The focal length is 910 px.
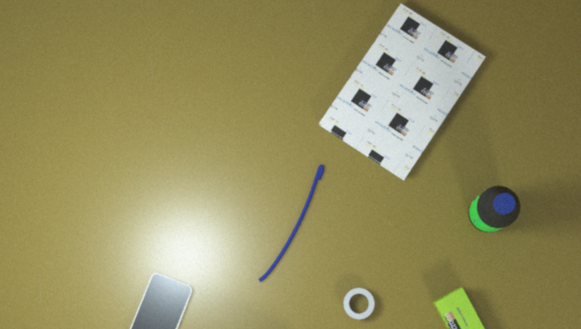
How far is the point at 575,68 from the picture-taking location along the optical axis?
1498 mm

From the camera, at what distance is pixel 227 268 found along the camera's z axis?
149.1 cm

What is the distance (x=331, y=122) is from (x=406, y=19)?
21.5cm

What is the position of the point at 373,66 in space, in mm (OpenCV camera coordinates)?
(137, -163, 1501)

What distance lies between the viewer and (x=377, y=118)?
1.488 m

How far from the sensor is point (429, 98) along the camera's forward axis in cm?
148.7

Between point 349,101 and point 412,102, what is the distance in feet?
0.341

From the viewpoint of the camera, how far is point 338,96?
4.914ft

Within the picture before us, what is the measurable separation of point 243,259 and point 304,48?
0.370 metres

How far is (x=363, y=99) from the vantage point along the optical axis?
1494 millimetres

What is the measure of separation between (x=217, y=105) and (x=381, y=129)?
279 millimetres

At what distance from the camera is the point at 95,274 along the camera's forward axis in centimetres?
150.4

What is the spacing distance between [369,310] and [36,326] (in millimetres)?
544

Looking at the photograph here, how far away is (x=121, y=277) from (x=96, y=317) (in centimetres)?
7.5

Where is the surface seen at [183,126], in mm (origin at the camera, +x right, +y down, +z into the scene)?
(-180, -64, 1529)

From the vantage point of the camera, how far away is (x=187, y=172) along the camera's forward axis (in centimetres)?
151.7

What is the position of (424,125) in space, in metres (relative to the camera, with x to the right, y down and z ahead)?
(0.220, -0.064, 1.482)

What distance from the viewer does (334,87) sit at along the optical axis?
4.990ft
